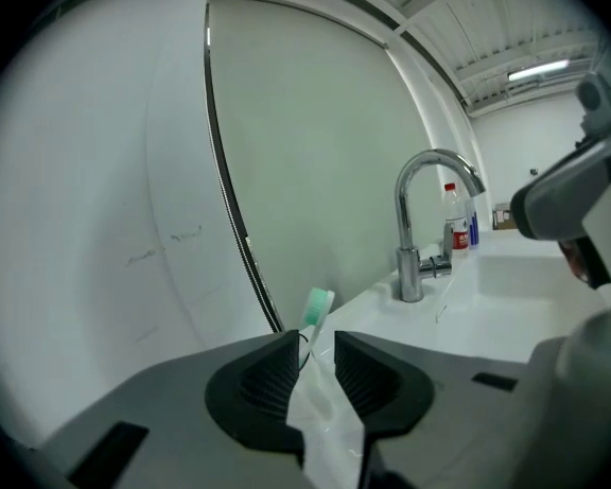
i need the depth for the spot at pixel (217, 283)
19.8 centimeters.
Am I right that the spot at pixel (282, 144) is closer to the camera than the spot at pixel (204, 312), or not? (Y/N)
N.
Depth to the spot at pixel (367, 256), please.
55.2 centimeters.
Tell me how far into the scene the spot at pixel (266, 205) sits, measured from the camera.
40.3 centimeters.
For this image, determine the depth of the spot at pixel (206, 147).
19.4 centimeters.
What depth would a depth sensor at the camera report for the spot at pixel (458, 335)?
16.5 centimeters.
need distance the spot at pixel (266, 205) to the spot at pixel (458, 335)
48.1 centimeters.
